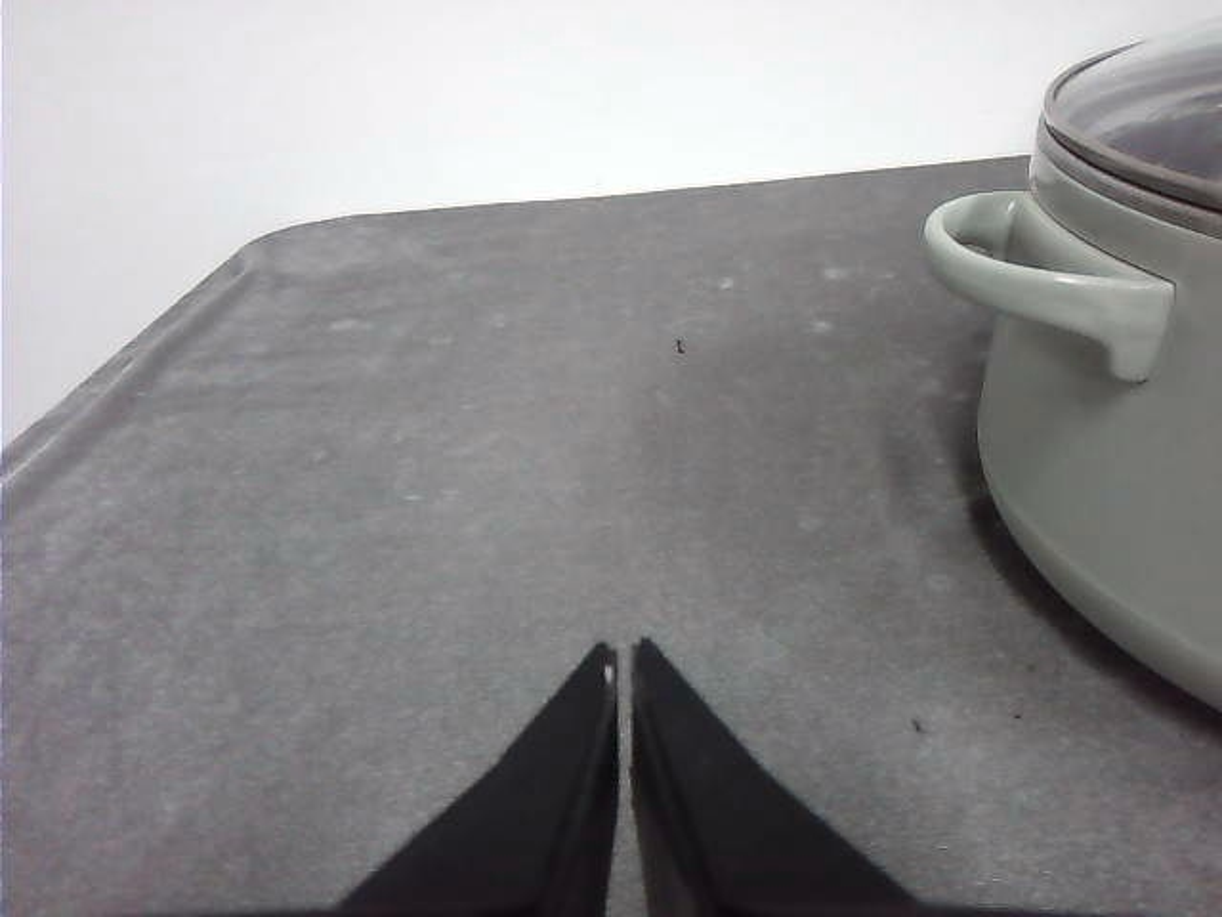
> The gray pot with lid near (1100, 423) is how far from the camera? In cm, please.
22.1 cm
